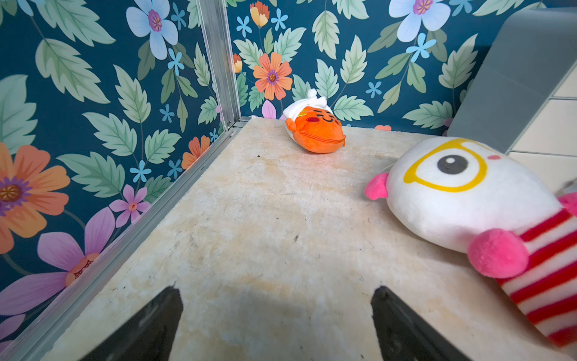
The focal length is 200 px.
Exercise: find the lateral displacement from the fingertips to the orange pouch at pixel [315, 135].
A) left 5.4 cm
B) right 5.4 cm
B) right 5.4 cm
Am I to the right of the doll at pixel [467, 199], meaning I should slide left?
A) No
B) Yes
A) No
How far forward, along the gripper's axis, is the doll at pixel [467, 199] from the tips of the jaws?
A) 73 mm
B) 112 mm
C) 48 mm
A) 73 mm
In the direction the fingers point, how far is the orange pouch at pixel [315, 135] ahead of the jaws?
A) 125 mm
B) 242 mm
B) 242 mm
